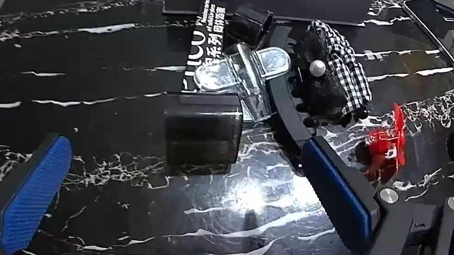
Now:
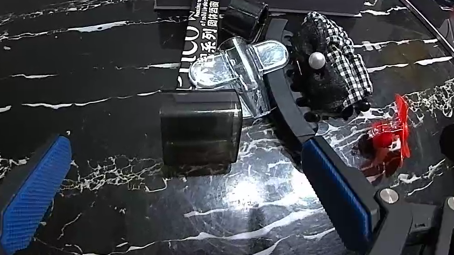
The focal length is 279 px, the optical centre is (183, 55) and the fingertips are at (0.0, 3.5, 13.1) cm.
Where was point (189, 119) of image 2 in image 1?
[192, 121]
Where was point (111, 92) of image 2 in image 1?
[119, 92]
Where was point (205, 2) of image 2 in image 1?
[212, 7]
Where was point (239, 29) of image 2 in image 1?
[244, 36]
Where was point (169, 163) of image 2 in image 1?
[172, 162]
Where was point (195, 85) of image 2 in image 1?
[200, 88]
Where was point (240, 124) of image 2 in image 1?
[241, 127]
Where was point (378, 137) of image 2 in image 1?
[374, 144]
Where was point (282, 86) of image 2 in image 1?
[283, 92]
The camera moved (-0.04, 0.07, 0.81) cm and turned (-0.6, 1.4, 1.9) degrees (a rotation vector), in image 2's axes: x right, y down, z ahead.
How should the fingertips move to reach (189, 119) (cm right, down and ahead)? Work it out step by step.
In image 1: (192, 121)
Lens distortion: small
With the camera's turn undone = (192, 121) rotated by (0.6, -1.4, -1.9) degrees = (187, 118)
Disparity in x = 187 - 189 = -2 px, too small to triangulate
Estimated depth: about 14.2 cm
Right of the camera = (x - centre x) * depth / focal length = (189 - 183) * 14.2 / 279 = 0.3 cm
Down from the camera = (y - centre y) * depth / focal length = (119 - 55) * 14.2 / 279 = 3.3 cm
Offset = (right, down, depth) - fingertips = (0.3, 3.3, 14.2) - (0.0, 3.5, 13.1) = (0.3, -0.2, 1.1) cm
Between the fingers? maybe
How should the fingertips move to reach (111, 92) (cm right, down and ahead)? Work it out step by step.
In image 1: (119, 92)
Lens distortion: small
With the camera's turn undone = (119, 92) rotated by (0.6, -1.4, -1.9) degrees = (113, 91)
Disparity in x = 113 - 111 = 2 px, too small to triangulate
Estimated depth: about 20.7 cm
Right of the camera: about -5.5 cm
Down from the camera: about 2.8 cm
Offset = (right, down, depth) - fingertips = (-5.5, 2.8, 20.7) - (0.0, 3.5, 13.1) = (-5.5, -0.7, 7.6) cm
Between the fingers? no
